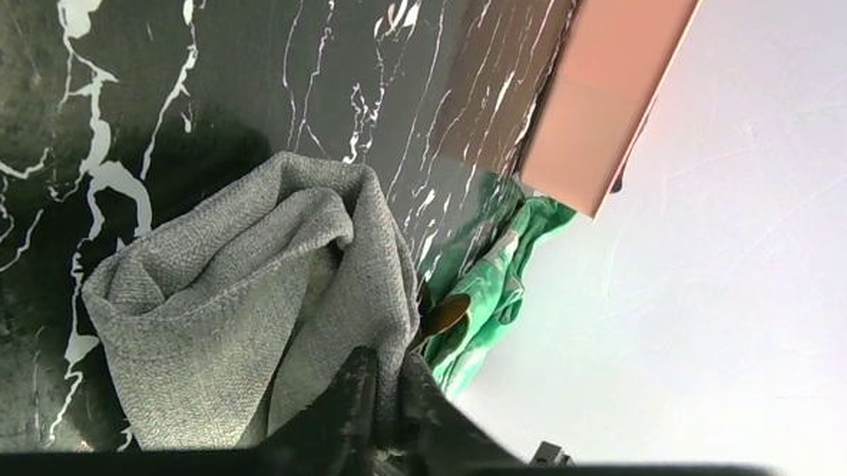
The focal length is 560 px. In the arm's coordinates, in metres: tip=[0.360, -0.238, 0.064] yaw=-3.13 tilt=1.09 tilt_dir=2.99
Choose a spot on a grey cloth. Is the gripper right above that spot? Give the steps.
Grey cloth: at (248, 297)
Going straight down, the gripper lands at: (329, 331)
Gap right in the picture ≈ -0.014 m
Gap up in the picture ≈ 0.028 m
Picture right, in the arm's axes = (cos(yaw), sin(yaw)) = (cos(-3.13), sin(-3.13)) = (-1.000, -0.012)
Picture up, in the arm's axes = (-sin(yaw), cos(yaw)) = (0.012, -1.000)
Move = gap right × picture right + gap up × picture up = -0.014 × (-1.000, -0.012) + 0.028 × (0.012, -1.000) = (0.014, -0.028) m
Goal = tip + move = (0.360, -0.238) + (0.014, -0.028) = (0.374, -0.266) m
Distance to move = √(0.014² + (-0.028)²) = 0.031 m
Lined up (within 0.02 m)? 0.031 ≥ 0.02, so no
